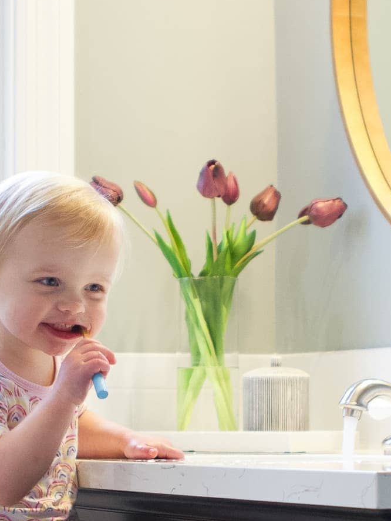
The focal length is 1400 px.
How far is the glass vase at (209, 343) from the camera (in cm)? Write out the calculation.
Edge pixels: (220, 275), (220, 429)
Physical size ≈ 27.3 cm
Apparent size = 429 - 275 = 154 px
Depth = focal length × physical size / apparent size = 1400 × 27.3 / 154 = 248.2 cm
